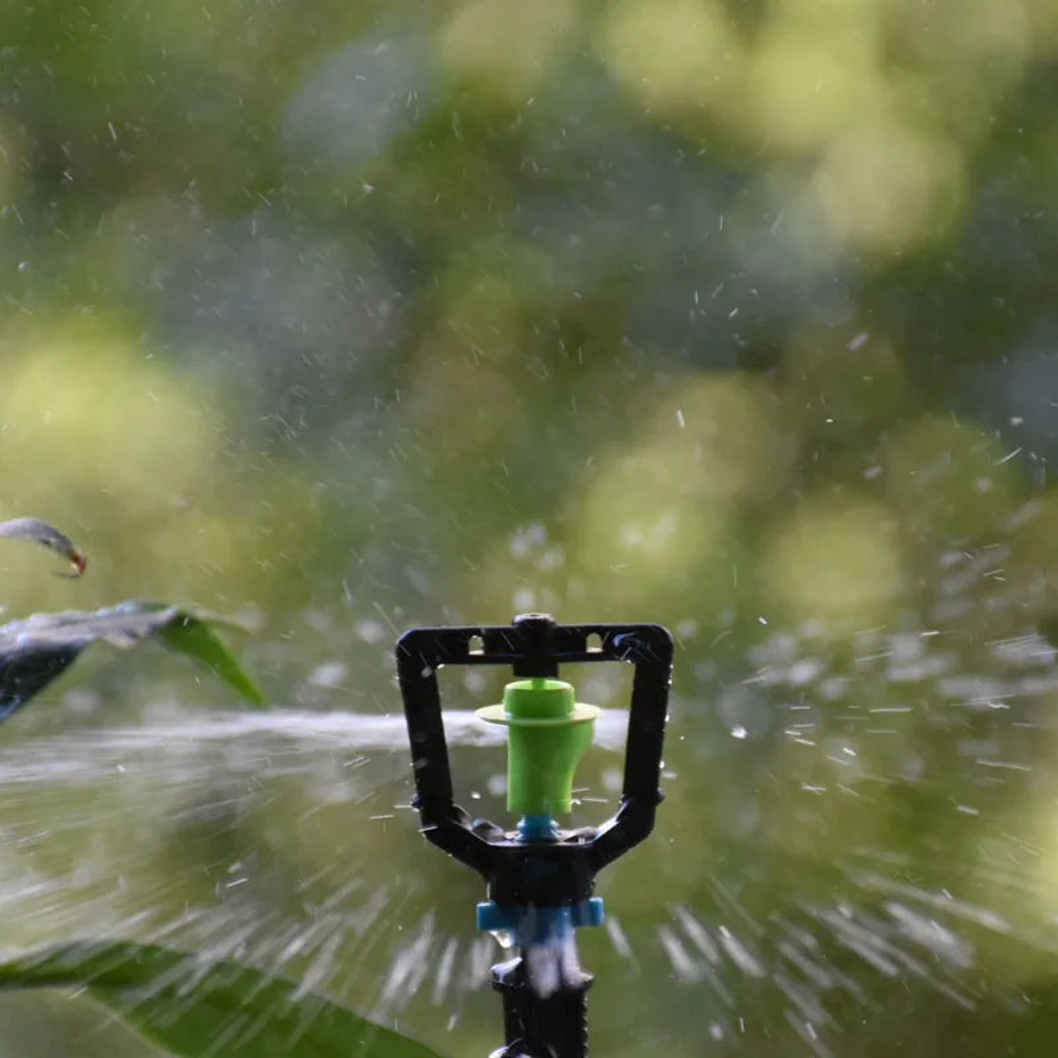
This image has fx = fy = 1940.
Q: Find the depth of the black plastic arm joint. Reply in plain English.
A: 31.0 cm from the camera.
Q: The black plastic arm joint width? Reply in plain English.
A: Just about 4.7 cm.
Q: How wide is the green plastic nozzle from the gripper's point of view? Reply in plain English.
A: My estimate is 1.9 cm.
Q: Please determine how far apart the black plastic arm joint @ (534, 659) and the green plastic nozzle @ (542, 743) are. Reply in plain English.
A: Straight line: 1.7 cm.
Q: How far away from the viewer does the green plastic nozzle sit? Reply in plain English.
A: Maybe 31.8 cm.
